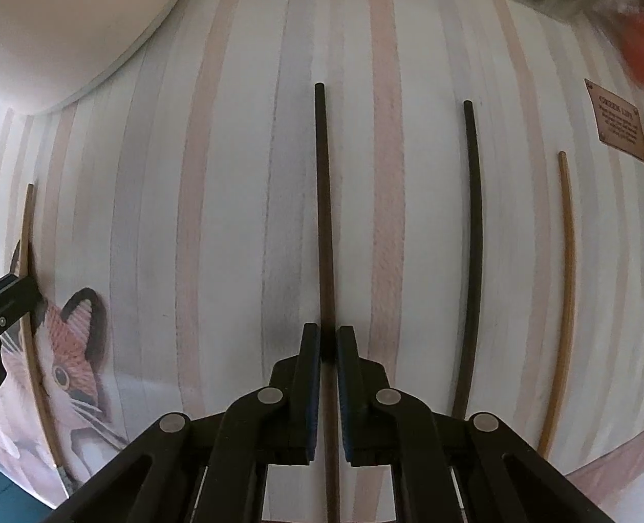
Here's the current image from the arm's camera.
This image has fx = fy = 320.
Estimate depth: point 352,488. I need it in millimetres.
It's 124 mm away.
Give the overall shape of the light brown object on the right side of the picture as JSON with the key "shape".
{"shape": "long thin stick"}
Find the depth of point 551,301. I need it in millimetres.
I'd estimate 121 mm.
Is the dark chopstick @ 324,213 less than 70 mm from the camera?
No.
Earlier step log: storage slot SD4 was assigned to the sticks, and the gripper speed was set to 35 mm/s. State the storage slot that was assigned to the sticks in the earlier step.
The sticks were assigned to storage slot SD4.
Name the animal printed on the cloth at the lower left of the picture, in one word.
Cat
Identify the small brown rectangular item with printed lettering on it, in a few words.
A printed tag or label
